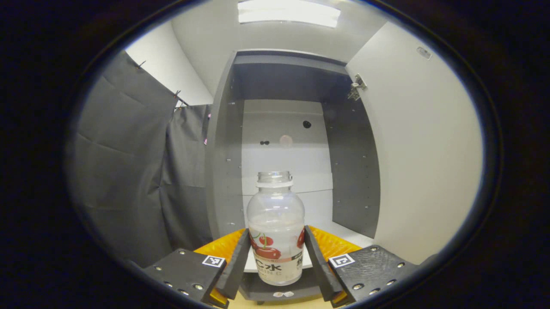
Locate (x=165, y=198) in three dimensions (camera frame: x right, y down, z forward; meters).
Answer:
(-0.704, 0.301, 0.626)

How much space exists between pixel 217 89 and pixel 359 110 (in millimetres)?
364

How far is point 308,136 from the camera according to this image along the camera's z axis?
534 mm

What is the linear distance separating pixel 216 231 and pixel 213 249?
0.10m

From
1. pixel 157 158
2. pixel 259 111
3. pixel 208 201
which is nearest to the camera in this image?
pixel 208 201

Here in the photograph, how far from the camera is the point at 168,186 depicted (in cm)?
66.0

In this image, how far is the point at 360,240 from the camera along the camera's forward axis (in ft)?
0.84

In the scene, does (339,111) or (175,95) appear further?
(175,95)

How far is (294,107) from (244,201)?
1.558 feet

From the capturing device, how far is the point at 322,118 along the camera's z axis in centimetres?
56.2

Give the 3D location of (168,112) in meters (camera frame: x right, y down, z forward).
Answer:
(-0.898, -0.423, 0.835)

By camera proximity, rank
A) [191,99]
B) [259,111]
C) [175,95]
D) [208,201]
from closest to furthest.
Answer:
[208,201] → [259,111] → [175,95] → [191,99]

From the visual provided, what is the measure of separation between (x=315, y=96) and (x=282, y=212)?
550 millimetres

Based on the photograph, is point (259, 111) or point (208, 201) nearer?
point (208, 201)

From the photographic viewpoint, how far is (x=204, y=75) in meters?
1.85

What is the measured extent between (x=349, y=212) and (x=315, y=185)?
0.570 feet

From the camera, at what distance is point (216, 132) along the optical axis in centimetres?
20.8

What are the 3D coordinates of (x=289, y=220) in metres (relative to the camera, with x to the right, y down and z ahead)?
(0.013, 0.067, 0.113)

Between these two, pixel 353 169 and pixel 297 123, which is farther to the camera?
pixel 297 123

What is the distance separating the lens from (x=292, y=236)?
11.1 cm

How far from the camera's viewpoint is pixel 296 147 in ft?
1.69

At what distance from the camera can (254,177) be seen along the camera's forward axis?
469mm

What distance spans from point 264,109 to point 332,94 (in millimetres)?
285
